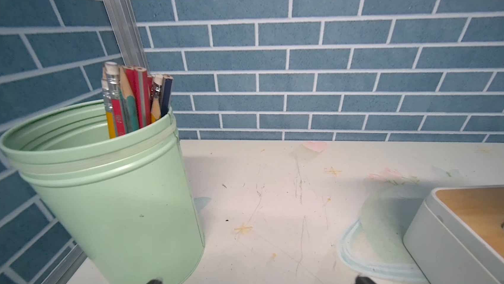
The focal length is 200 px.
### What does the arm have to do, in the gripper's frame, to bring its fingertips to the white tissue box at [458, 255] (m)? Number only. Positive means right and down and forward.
(0.173, 0.052, 0.059)

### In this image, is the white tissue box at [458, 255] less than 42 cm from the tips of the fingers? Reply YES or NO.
YES

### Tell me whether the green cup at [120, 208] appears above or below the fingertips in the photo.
above

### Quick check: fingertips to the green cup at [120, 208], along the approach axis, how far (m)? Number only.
0.051

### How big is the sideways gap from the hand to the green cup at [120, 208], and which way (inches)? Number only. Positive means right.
-3.8

